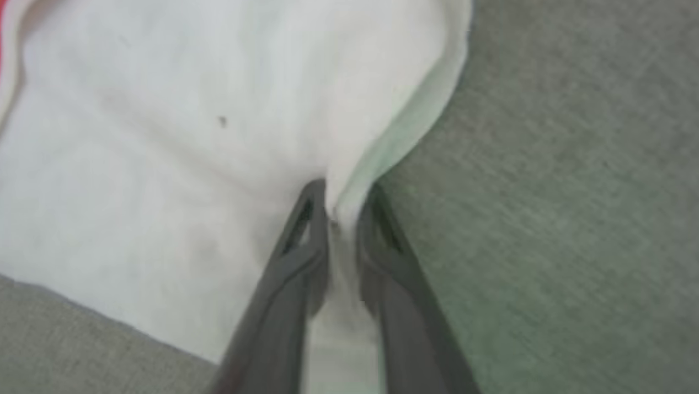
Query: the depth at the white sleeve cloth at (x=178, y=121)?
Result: ~95 millimeters
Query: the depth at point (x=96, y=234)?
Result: ~105 millimeters
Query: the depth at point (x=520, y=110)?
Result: ~83 millimeters
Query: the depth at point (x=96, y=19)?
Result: ~91 millimeters
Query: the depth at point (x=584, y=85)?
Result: ~82 millimeters
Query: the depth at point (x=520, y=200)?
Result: ~88 millimeters
